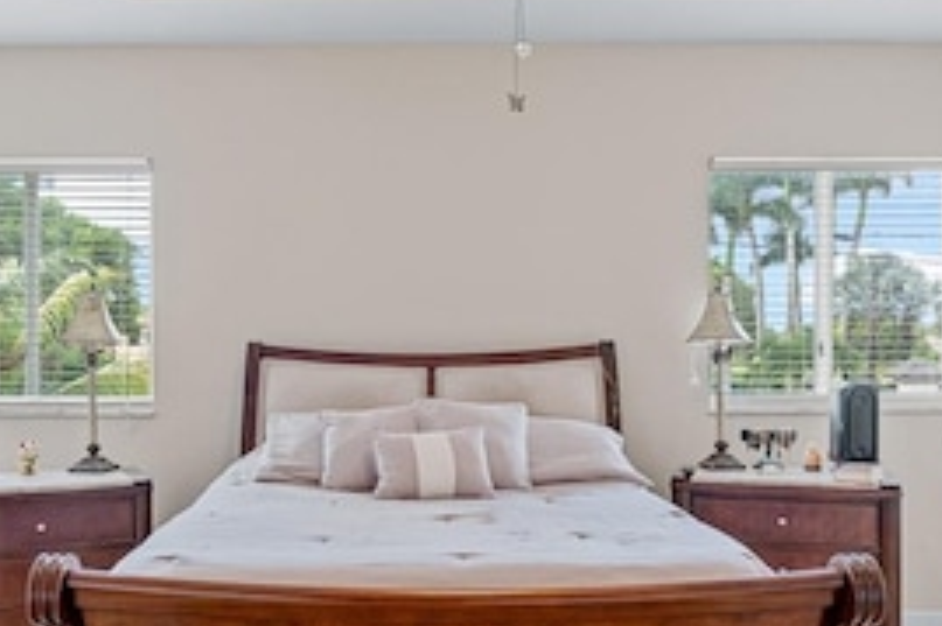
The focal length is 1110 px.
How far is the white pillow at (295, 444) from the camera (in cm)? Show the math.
Endpoints: (291, 411), (291, 483)
Real span ≈ 28.8 cm
Apparent span = 483 − 411 = 72 px
Depth = focal length × real span / apparent span = 1110 × 28.8 / 72 = 444.0 cm
